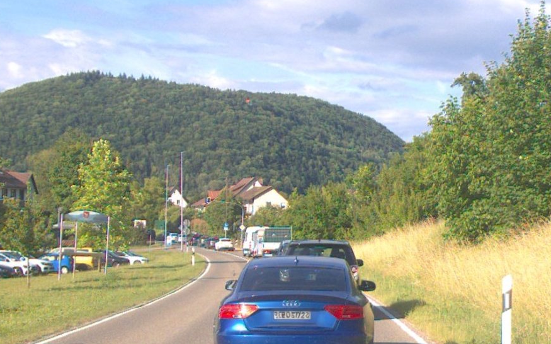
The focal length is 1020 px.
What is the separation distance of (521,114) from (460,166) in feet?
26.0

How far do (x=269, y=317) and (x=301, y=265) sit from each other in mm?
1368

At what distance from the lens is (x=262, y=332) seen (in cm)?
1068

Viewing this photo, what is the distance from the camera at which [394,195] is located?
6453 cm

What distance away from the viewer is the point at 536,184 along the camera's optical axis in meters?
32.6

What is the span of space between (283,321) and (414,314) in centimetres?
1122

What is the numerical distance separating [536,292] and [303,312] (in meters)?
8.50

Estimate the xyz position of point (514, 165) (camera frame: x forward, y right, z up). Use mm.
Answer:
(33201, 7895, 255)

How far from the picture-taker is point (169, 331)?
18.0 meters

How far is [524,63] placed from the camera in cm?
3400

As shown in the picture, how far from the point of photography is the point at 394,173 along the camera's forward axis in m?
70.7

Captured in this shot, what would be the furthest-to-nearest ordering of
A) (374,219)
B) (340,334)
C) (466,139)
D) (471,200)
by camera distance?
(374,219), (471,200), (466,139), (340,334)

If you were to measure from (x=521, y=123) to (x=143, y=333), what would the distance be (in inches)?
733

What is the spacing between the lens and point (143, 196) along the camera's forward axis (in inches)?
2617

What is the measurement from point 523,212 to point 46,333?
20.1 m

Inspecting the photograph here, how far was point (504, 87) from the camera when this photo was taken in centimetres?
3412

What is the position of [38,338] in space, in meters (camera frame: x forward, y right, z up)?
(16.77, -3.79, -2.56)

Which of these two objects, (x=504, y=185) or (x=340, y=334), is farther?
(x=504, y=185)

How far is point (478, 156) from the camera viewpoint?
4048 centimetres

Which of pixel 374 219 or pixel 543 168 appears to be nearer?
pixel 543 168

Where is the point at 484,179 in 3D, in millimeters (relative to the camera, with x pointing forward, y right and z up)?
(39725, 8254, -266)

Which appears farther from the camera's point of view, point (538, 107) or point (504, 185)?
point (504, 185)

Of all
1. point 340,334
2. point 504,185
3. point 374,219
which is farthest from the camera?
point 374,219
